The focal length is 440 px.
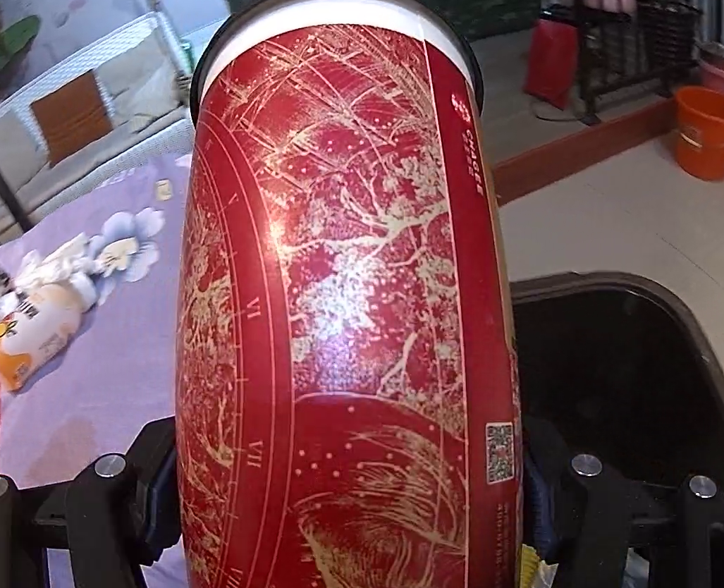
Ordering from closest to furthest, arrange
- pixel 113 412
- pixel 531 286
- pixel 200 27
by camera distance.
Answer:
pixel 113 412 < pixel 531 286 < pixel 200 27

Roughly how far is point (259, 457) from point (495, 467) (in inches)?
1.52

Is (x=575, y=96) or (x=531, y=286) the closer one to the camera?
(x=531, y=286)

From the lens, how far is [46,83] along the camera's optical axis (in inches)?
59.45

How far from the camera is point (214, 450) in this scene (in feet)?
0.213

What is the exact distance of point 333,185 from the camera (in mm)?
75

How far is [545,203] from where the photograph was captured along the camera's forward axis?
132.1cm

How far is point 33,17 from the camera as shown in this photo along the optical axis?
5.643ft

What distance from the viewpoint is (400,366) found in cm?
6.5

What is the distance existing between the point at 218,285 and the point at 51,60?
312.6 centimetres

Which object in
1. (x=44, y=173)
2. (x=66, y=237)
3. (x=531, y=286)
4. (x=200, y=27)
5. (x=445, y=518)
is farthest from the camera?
(x=200, y=27)

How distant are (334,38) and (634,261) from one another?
1.242m

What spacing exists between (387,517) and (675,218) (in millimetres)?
1471

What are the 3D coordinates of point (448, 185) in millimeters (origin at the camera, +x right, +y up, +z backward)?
(16, 20, -80)

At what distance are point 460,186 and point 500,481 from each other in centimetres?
5.5

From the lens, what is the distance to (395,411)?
0.063 metres

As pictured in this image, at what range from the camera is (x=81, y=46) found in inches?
78.75

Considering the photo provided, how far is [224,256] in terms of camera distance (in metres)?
0.074

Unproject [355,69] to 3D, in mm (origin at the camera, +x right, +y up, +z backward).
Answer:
(-1, 48, -84)

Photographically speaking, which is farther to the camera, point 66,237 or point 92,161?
point 92,161

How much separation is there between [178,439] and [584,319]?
318mm

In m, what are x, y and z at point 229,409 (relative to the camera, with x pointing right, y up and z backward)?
(-0.021, -0.019, -0.065)
